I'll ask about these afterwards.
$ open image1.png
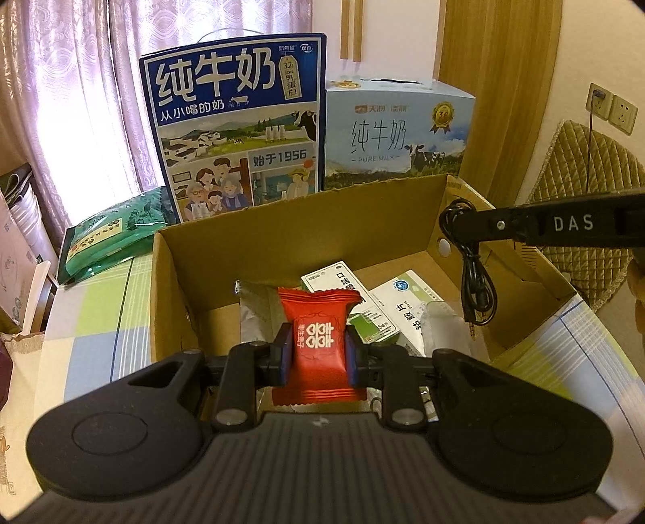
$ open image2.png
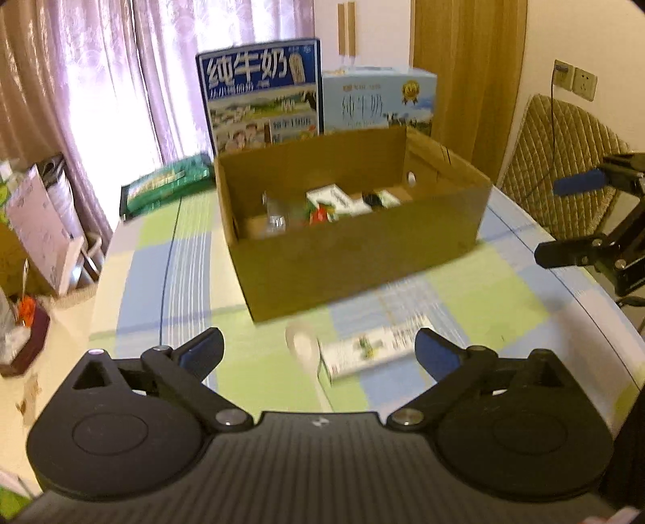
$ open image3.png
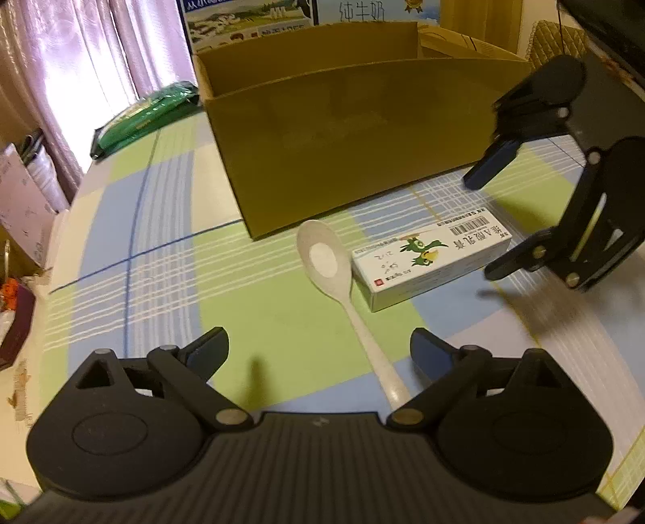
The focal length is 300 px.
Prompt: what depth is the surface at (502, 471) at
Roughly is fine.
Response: 38 millimeters

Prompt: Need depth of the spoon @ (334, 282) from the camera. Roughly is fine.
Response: 219 millimeters

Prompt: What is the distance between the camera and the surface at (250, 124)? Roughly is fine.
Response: 176 millimeters

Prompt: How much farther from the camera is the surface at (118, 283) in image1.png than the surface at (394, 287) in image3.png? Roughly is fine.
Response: 176 millimeters

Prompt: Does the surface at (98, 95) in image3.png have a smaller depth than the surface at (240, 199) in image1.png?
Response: No

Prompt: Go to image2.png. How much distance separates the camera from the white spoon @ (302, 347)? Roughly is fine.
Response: 331 millimeters

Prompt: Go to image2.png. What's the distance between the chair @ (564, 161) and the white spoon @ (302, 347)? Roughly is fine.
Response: 939 millimeters

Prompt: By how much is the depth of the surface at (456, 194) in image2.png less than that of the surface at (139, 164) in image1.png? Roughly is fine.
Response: 786 millimeters

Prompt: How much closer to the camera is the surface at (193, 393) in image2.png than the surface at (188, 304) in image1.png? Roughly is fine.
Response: 238 millimeters

